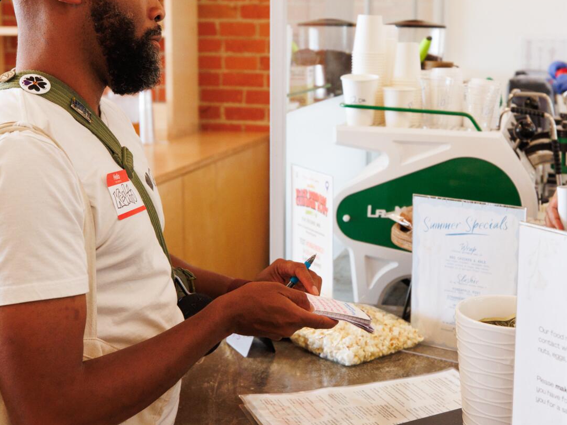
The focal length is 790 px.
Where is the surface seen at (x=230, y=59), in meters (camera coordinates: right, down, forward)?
(-0.29, -0.84, 4.31)

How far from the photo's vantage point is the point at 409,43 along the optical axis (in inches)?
82.2

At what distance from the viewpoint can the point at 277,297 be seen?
1.09 metres

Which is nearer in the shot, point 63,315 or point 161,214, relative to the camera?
point 63,315

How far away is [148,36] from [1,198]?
1.23ft

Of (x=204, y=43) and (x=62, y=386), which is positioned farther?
(x=204, y=43)

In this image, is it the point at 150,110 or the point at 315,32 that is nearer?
the point at 315,32

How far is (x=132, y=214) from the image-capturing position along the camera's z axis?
42.2 inches

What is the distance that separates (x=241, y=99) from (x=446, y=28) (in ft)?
3.87

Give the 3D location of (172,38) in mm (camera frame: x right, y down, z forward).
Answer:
(-546, -868, 3943)

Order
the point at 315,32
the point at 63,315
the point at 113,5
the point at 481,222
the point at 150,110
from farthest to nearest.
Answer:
the point at 150,110, the point at 315,32, the point at 481,222, the point at 113,5, the point at 63,315

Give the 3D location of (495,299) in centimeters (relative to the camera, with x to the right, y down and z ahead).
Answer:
(29, 12, 107)

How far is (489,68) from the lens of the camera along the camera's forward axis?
4130mm

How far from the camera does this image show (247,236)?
4.03 meters

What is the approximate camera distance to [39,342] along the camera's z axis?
931 mm

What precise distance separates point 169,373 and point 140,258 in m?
0.16

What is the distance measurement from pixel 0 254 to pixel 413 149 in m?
1.19

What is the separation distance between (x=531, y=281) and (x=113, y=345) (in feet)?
1.82

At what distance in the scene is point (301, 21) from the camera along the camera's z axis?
7.03 ft

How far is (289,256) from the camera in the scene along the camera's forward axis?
206 cm

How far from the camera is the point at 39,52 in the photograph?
1109mm

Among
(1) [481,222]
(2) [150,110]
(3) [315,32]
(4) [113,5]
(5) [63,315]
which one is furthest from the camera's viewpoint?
(2) [150,110]

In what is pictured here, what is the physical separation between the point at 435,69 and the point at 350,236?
19.6 inches
